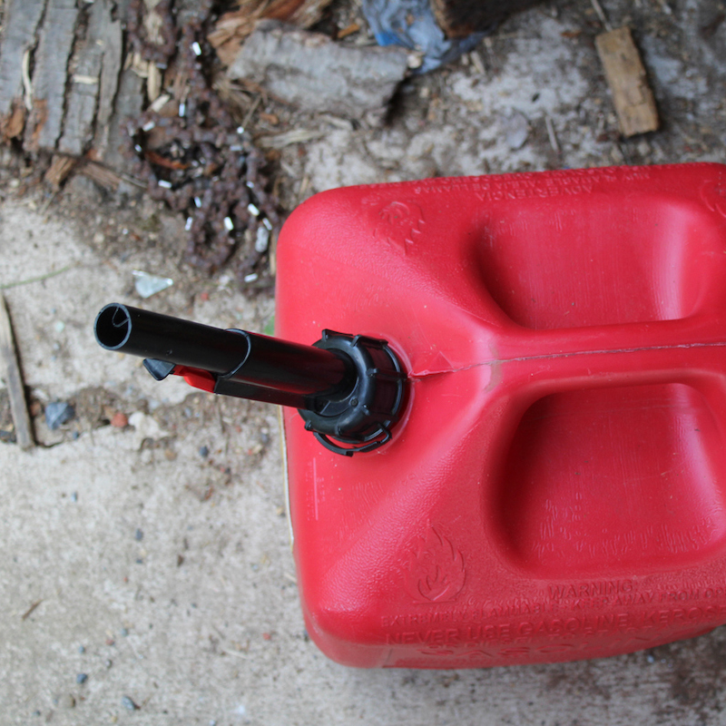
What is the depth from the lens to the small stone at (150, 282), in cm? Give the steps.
Edge pixels: (132, 273), (173, 283)
Physical span parallel to the image plane ≈ 12.4 cm
Span in pixels = sqrt((173 - 132)^2 + (283 - 273)^2) = 42 px
Focal length ≈ 670 px
Depth = focal length * physical span / span in pixels = 670 * 12.4 / 42 = 197.8 cm
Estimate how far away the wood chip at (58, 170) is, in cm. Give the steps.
Edge pixels: (73, 158), (52, 190)
Physical span parallel to the image plane ≈ 11.5 cm
Span in pixels = sqrt((73 - 52)^2 + (190 - 158)^2) = 38 px
Depth = focal length * physical span / span in pixels = 670 * 11.5 / 38 = 202.8 cm
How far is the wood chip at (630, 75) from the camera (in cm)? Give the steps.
Edge pixels: (613, 29), (643, 133)
Physical span parallel to the image plane ≈ 32.4 cm
Span in pixels = sqrt((643 - 613)^2 + (133 - 29)^2) = 108 px
Depth = focal length * physical span / span in pixels = 670 * 32.4 / 108 = 201.0 cm
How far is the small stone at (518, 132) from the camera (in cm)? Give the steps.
Edge pixels: (517, 110), (517, 149)
Physical span parallel to the image plane ≈ 11.8 cm
Span in pixels = 149 - 110 = 39 px
Depth = focal length * physical span / span in pixels = 670 * 11.8 / 39 = 202.7 cm
